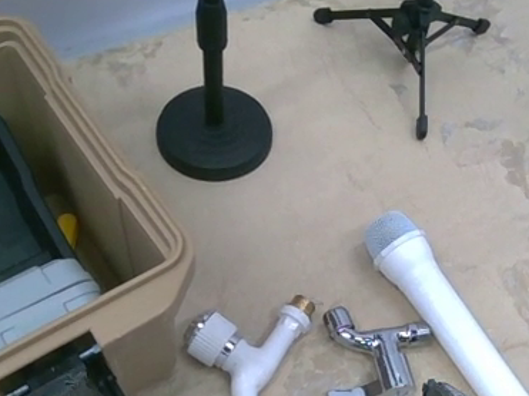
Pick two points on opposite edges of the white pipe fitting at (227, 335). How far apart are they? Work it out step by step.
Real size ≈ 7.1 cm
Opposite edges: (196, 319), (279, 363)
Size in pixels = √((279 − 196)² + (363 − 319)²) = 94 px
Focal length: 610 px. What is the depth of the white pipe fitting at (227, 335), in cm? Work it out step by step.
Depth = focal length × real size / size in pixels = 610 × 7.1 / 94 = 46.1 cm
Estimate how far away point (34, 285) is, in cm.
34.1
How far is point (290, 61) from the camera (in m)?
0.650
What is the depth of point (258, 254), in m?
0.533
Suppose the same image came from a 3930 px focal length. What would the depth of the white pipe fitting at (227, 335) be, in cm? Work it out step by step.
Depth = focal length × real size / size in pixels = 3930 × 7.1 / 94 = 296.8 cm
